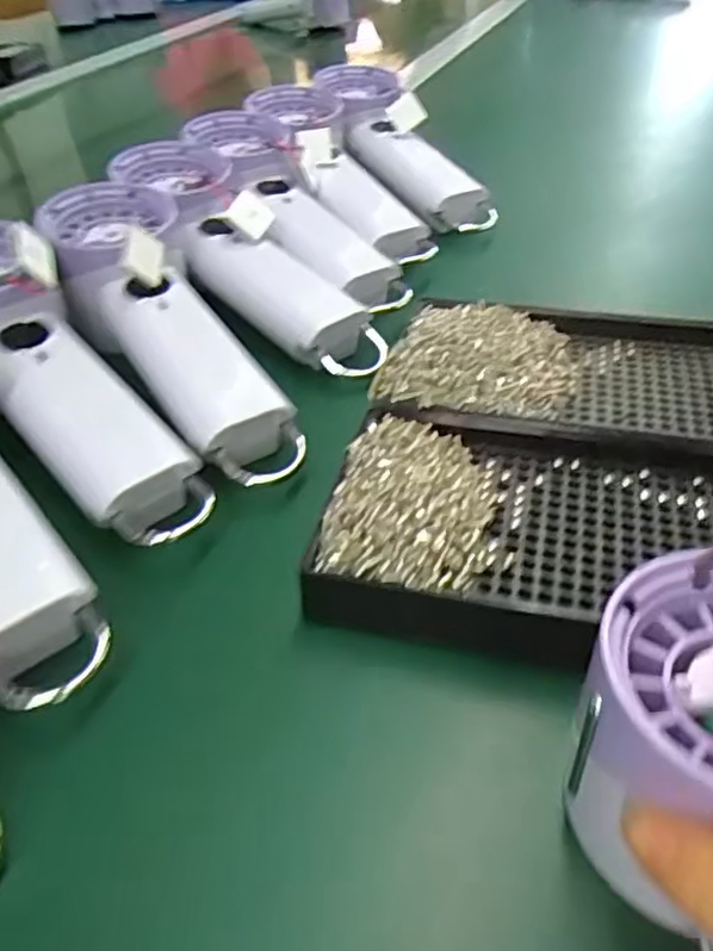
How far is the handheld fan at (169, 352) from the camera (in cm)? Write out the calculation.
Endpoints: (80, 187), (258, 485)
True size ≈ 14.9 cm
Size in the image = √((258 - 80)² + (485 - 187)²) = 347 px
Focal length ≈ 740 px
Depth = focal length · true size / size in the image = 740 · 14.9 / 347 = 31.8 cm
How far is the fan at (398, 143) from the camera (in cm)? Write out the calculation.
Endpoints: (335, 65), (468, 233)
True size ≈ 14.1 cm
Size in the image = √((468 - 335)² + (233 - 65)²) = 214 px
Depth = focal length · true size / size in the image = 740 · 14.1 / 214 = 48.8 cm
